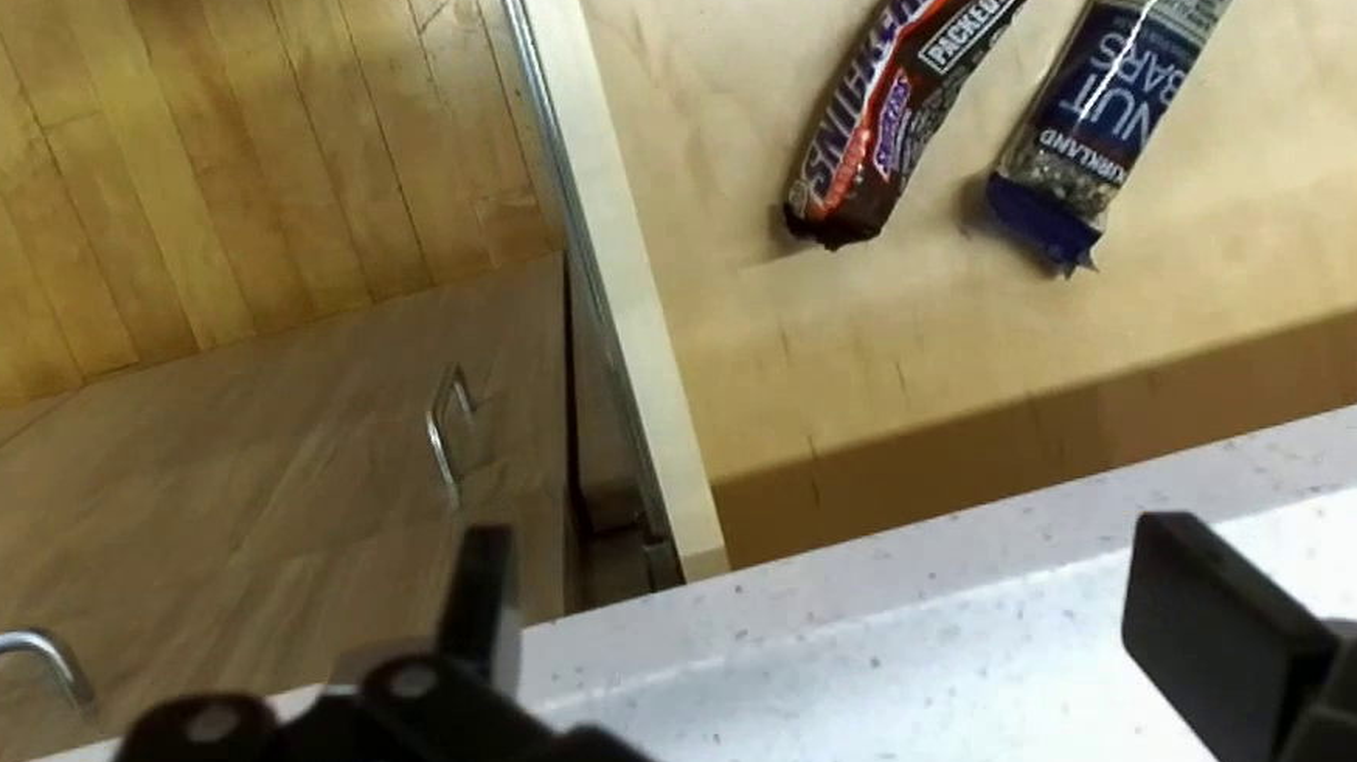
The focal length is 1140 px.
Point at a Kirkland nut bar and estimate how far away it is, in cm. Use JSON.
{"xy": [1129, 78], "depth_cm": 34.3}
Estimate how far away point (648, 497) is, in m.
0.300
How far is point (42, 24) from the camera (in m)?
0.972
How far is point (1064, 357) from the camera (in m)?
0.378
